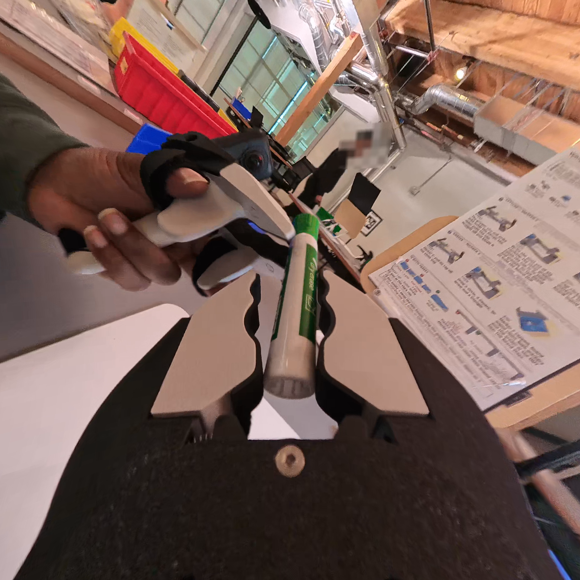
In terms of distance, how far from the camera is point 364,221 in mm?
2075

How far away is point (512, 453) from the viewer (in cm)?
118.0

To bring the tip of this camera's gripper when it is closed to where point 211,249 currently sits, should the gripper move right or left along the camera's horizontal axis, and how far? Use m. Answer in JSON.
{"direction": "left", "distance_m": 0.060}

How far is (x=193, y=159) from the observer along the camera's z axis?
146 mm

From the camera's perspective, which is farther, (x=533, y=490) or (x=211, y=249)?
(x=533, y=490)

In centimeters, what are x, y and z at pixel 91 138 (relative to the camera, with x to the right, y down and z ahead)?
(-35.0, -26.7, 42.9)

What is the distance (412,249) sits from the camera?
1.622 feet

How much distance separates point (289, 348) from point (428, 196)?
533.5 centimetres

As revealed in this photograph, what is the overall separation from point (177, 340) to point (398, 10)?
5.248 m

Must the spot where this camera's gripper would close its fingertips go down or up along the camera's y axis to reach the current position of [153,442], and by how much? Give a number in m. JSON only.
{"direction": "down", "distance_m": 0.043}

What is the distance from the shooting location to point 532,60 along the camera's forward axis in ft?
7.683

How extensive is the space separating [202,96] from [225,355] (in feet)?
3.615

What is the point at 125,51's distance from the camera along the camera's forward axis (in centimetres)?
61.4

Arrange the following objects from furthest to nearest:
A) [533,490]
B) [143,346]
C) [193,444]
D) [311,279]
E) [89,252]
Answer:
1. [533,490]
2. [143,346]
3. [89,252]
4. [311,279]
5. [193,444]

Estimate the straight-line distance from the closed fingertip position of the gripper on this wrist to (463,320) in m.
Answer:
0.404

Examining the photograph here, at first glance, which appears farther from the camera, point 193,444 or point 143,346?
point 143,346

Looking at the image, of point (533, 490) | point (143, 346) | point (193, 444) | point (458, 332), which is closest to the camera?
point (193, 444)

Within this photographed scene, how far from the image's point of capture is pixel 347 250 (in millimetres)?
2441

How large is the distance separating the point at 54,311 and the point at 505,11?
4530mm

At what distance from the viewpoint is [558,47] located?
2246 mm

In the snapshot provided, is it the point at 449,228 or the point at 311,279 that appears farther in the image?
the point at 449,228

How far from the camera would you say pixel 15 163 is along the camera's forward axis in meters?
0.158

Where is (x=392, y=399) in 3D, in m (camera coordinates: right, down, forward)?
(0.027, 0.029, 0.065)

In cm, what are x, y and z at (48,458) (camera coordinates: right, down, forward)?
(-14.8, 10.3, 14.9)

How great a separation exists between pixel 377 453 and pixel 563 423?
14.263ft

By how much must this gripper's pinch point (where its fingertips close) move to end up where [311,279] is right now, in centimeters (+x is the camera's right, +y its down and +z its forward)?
(1.2, 0.3, -1.8)

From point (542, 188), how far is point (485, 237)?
0.435 feet
